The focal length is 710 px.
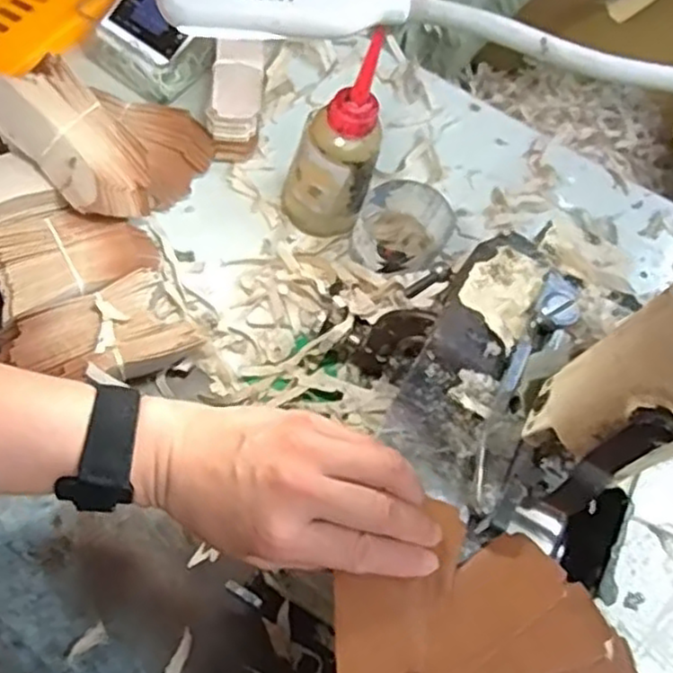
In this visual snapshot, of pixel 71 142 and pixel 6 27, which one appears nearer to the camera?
pixel 71 142

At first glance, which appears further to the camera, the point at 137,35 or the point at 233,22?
the point at 137,35

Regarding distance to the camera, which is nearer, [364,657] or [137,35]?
[364,657]

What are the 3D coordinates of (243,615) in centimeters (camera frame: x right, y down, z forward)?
(-6.1, 17.9, 45.2)

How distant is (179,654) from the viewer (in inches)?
17.12

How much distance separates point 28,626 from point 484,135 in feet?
1.737

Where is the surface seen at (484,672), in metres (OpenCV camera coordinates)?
(0.064, 0.149, 0.328)

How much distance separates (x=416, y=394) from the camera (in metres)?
0.394

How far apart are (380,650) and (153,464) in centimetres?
13.0

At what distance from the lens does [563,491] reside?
0.290 meters

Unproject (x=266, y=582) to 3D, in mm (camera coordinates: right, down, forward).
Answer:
(-46, 158, 455)

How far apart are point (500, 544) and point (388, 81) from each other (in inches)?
17.28

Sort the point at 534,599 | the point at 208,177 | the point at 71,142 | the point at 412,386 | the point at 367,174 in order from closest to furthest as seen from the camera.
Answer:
the point at 534,599 < the point at 412,386 < the point at 71,142 < the point at 367,174 < the point at 208,177

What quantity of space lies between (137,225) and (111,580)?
10.37 inches

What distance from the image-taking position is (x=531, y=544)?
36.0cm

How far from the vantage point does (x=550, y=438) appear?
320 mm

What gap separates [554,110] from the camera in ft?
3.107

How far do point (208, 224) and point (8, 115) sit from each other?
0.561 ft

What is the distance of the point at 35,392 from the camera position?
0.310 meters

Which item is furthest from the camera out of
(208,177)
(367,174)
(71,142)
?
(208,177)

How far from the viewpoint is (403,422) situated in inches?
14.89

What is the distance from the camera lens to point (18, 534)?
1.446 ft

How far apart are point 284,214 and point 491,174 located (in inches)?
7.28
